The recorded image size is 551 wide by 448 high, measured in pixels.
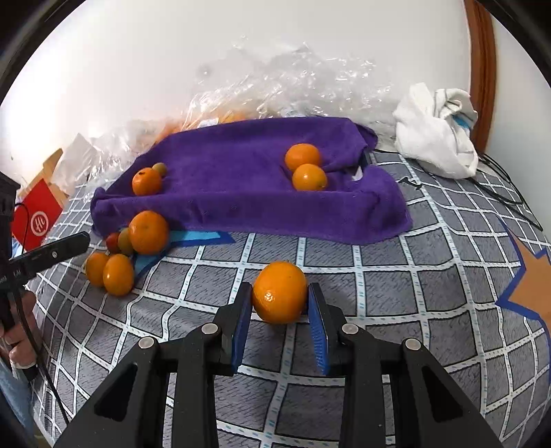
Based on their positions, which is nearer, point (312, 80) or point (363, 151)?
point (363, 151)

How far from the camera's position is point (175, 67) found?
0.35 metres

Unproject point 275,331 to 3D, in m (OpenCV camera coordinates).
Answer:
(-0.002, 0.058, 0.118)

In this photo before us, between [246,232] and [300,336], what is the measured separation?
100 mm

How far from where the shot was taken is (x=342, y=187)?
0.20 meters

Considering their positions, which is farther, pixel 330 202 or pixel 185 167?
pixel 185 167

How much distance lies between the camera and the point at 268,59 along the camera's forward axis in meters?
0.33

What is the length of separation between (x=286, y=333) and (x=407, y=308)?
0.260 feet

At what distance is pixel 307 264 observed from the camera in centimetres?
15.2

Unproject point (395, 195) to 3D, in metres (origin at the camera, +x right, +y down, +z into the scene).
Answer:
(0.090, -0.031, 0.147)

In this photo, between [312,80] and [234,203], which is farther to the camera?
[312,80]

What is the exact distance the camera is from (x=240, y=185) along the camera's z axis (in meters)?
0.23

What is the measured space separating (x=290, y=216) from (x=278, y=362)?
0.344ft

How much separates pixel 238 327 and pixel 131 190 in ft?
0.92

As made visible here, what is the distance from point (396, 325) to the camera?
10.7 centimetres

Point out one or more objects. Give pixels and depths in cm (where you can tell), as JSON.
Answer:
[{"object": "purple towel", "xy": [241, 193], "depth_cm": 16.2}, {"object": "white cloth", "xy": [434, 138], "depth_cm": 18.5}, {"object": "lone orange", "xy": [280, 292], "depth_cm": 10.5}, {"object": "checked grey bedspread", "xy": [396, 293], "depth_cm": 12.2}, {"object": "small red fruit", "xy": [113, 242], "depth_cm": 17.5}, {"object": "small greenish fruit", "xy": [159, 169]}]

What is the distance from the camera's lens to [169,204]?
0.577 feet

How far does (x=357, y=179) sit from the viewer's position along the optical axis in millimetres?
199
